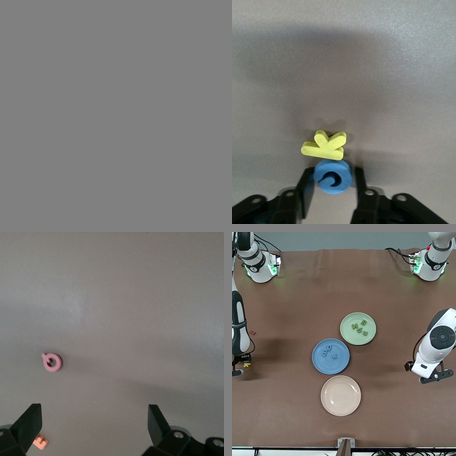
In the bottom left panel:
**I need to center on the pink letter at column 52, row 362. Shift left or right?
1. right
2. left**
2

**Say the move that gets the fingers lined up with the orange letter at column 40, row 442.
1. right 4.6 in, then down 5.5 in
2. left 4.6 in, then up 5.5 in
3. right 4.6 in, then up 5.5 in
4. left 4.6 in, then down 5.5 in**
4

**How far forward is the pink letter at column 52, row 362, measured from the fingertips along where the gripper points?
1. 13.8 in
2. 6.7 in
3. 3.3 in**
2

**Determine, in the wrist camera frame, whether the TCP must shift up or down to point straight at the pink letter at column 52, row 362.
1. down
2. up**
2

